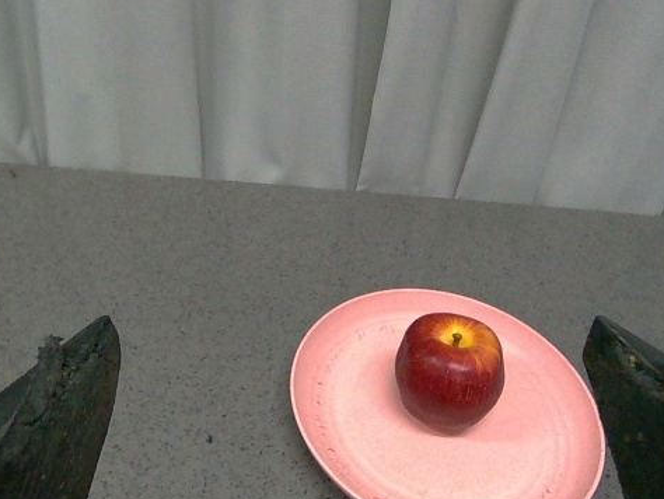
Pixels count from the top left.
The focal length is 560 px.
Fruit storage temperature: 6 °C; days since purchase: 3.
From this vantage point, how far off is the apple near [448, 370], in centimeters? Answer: 38.3 cm
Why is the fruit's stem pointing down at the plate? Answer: It isn't; the stem points up.
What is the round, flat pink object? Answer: It is a plate.
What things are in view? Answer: A red apple on a pink plate, a gray speckled table, a pale curtain, and two dark gripper fingers.
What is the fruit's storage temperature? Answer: 6 °C
